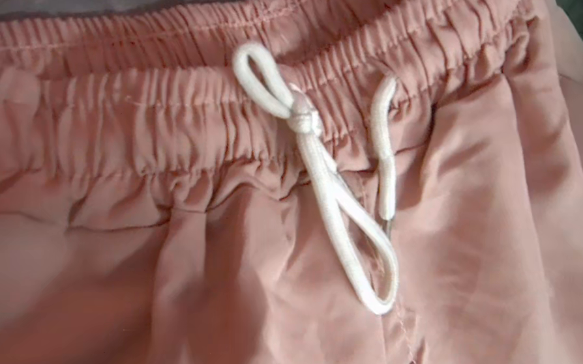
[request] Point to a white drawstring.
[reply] (335,197)
